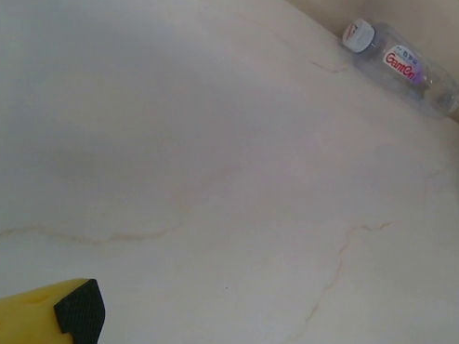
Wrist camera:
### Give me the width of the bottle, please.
0.055 meters

